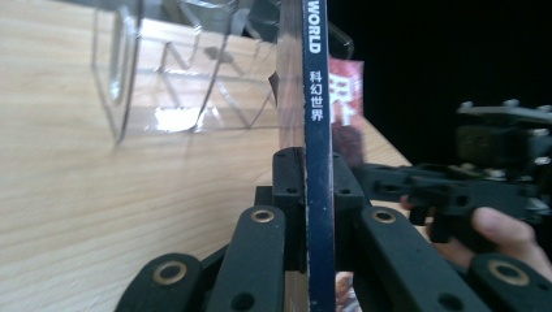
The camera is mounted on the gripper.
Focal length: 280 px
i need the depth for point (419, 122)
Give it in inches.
45 inches

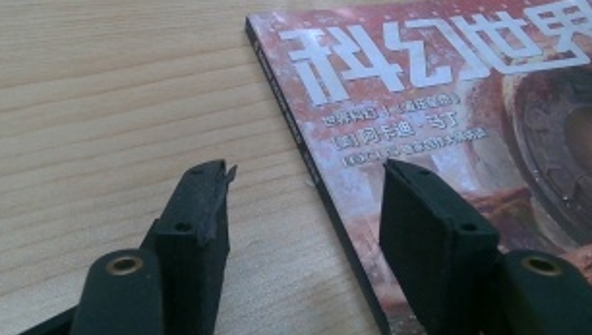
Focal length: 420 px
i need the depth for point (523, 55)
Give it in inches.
8 inches

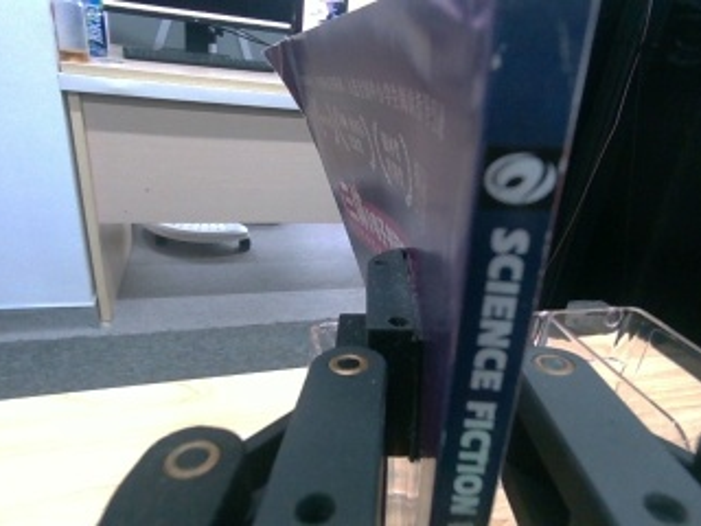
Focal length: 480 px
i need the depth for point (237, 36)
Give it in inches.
68 inches

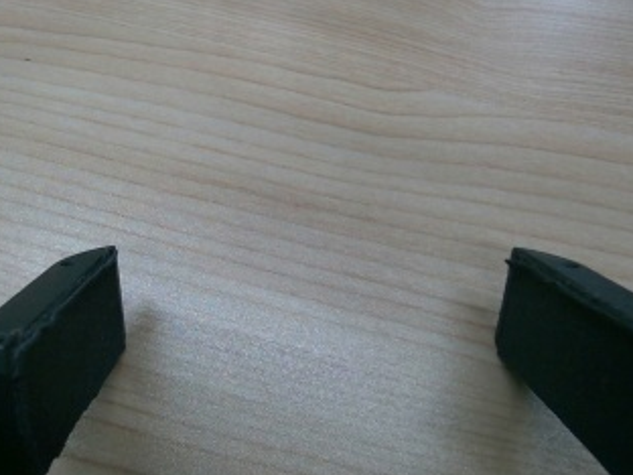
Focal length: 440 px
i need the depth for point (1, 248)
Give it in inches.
4 inches

